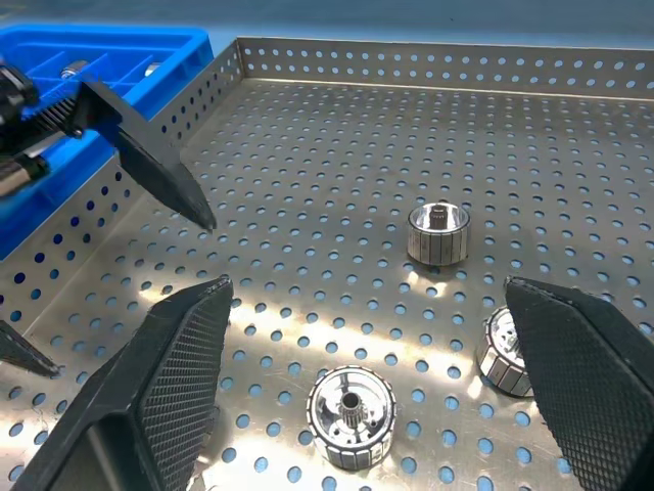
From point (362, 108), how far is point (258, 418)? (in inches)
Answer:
roughly 11.8 in
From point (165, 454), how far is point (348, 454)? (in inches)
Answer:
roughly 5.0 in
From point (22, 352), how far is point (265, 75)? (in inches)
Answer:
roughly 14.8 in
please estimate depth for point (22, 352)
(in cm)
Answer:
roughly 15.7 cm
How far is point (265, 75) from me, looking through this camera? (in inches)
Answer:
roughly 17.7 in
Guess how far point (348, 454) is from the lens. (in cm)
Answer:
roughly 17.2 cm
